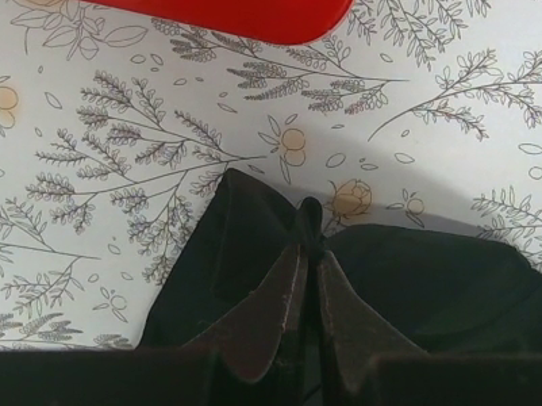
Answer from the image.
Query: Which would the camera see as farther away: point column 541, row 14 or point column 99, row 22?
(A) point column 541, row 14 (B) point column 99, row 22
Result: (B)
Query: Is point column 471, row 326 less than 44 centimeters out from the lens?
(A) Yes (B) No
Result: (A)
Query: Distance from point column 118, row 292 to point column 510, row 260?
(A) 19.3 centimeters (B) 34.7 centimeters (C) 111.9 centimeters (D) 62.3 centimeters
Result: (A)
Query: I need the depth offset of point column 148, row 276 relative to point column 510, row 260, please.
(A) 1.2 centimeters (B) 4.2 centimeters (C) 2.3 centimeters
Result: (B)
